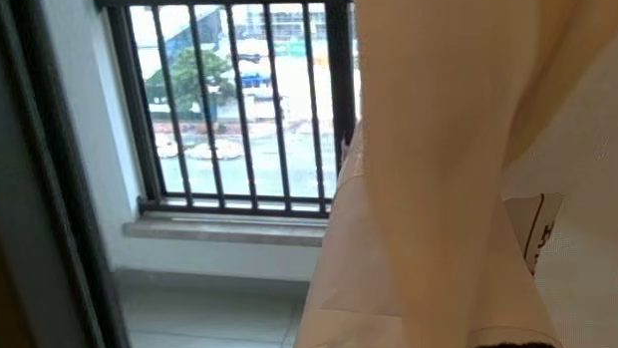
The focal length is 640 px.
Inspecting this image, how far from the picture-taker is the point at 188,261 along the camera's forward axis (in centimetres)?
247.5

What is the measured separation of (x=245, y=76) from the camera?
222.4 cm

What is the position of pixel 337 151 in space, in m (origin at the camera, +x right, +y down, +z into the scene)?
(0.101, -0.079, 2.244)

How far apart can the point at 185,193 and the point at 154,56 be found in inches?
21.36

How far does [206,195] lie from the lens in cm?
248.0

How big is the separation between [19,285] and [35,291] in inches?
0.62

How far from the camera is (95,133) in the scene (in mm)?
2255

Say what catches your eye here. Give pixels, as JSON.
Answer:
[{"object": "curtain", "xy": [454, 110]}]

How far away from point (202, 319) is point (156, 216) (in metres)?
0.427

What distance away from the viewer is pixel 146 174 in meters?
2.472

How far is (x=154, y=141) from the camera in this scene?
2.409 meters

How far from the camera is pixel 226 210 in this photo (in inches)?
97.70

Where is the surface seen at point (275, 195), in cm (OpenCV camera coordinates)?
(-12.3, 8.4, 242.6)

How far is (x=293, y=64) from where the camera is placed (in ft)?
7.118
